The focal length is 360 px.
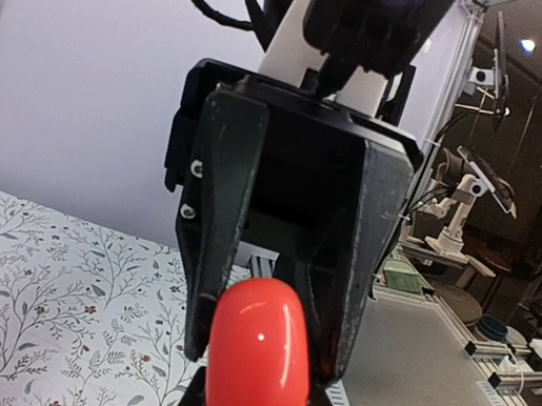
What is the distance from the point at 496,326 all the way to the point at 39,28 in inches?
108.59

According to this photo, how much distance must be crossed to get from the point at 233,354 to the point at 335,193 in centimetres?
9.2

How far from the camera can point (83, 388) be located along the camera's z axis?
33.2cm

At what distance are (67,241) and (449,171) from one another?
2.726ft

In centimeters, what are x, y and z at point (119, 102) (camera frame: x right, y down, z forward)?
(-30.6, -20.4, 66.3)

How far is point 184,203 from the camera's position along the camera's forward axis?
0.451 ft

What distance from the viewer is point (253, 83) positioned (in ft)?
0.426

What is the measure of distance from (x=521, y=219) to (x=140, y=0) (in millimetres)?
4877

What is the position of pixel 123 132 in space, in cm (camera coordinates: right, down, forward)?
(-30.1, -14.6, 68.4)

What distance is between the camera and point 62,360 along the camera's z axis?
0.354 m

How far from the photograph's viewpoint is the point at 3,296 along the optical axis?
0.395m

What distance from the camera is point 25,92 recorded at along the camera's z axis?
62.9cm

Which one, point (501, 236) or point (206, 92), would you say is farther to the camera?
point (501, 236)

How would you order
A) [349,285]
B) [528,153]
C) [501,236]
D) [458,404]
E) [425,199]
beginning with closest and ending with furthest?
[349,285] < [458,404] < [425,199] < [528,153] < [501,236]

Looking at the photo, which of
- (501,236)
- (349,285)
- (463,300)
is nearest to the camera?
(349,285)

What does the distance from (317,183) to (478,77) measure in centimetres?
75.9

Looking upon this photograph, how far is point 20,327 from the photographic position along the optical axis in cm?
36.4

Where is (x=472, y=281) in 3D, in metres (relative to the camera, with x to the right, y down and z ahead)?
(1.258, 0.489, 1.972)

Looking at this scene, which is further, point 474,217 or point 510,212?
point 474,217

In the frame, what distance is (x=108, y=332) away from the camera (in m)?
0.432

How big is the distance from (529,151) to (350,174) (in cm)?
479.6

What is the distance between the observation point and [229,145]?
106 millimetres

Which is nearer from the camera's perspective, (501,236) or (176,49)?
(176,49)
